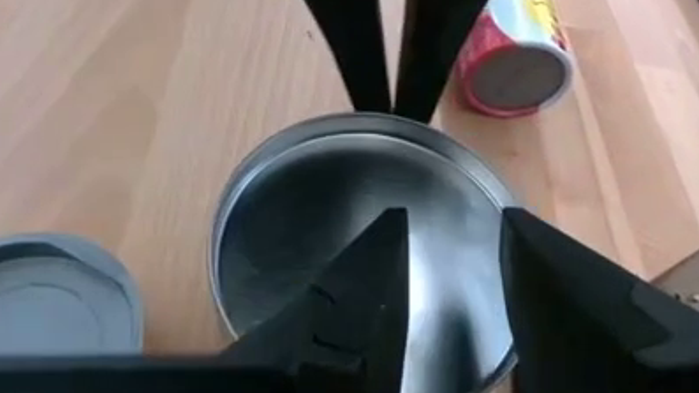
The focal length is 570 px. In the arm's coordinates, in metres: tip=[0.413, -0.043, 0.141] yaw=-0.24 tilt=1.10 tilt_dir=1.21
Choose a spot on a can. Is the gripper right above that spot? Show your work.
Can: at (513, 57)
Spot straight below the gripper: (435, 288)
Gap right in the image ~ 0.071 m
Gap up in the image ~ 0.183 m
Image right, in the arm's axes = (cos(yaw), sin(yaw)) = (cos(-0.24), sin(-0.24)) = (0.971, -0.238)
Image up, in the arm's axes = (-sin(yaw), cos(yaw)) = (0.238, 0.971)
Move = gap right * image right + gap up * image up = 0.071 * (0.971, -0.238) + 0.183 * (0.238, 0.971) = (0.112, 0.161) m
Target = tip + move = (0.413, -0.043) + (0.112, 0.161) = (0.525, 0.118) m
Distance to move = sqrt(0.112**2 + 0.161**2) = 0.196 m
Lined up (within 0.02 m)? 0.196 >= 0.02, so no
